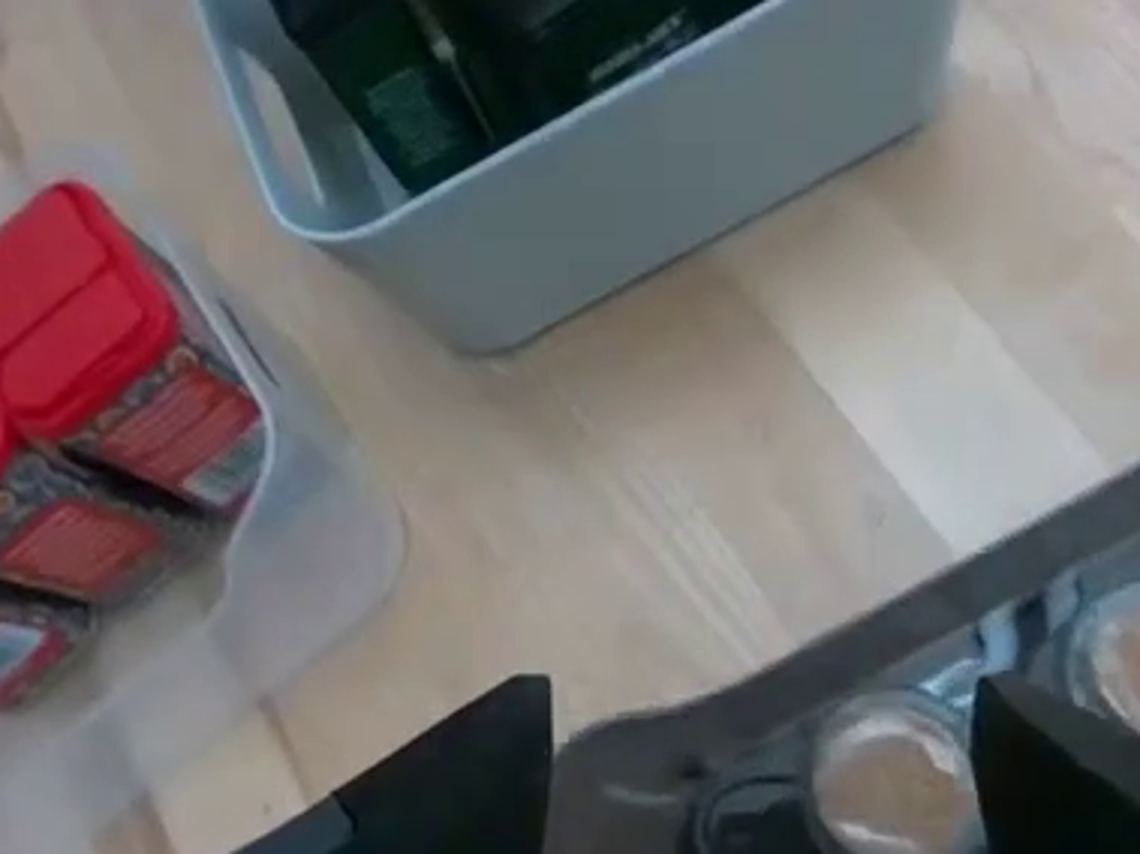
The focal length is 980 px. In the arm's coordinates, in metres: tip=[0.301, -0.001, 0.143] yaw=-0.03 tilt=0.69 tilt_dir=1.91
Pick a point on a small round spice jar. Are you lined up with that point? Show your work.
Small round spice jar: pixel (888, 777)
Spot straight below the gripper: (864, 764)
Error right in the picture ≈ 0.005 m
Error up in the picture ≈ -0.003 m
Picture right, in the arm's axes = (cos(yaw), sin(yaw)) = (cos(-0.03), sin(-0.03)) = (1.000, -0.030)
Picture up, in the arm's axes = (-sin(yaw), cos(yaw)) = (0.030, 1.000)
Move = error right · picture right + error up · picture up = 0.005 · (1.000, -0.030) + (-0.003) · (0.030, 1.000) = (0.005, -0.003) m
Goal = tip + move = (0.301, -0.001) + (0.005, -0.003) = (0.306, -0.004) m
Length of the move = √(0.005² + (-0.003)²) = 0.006 m
Lined up (within 0.02 m)? 0.006 < 0.02, so yes
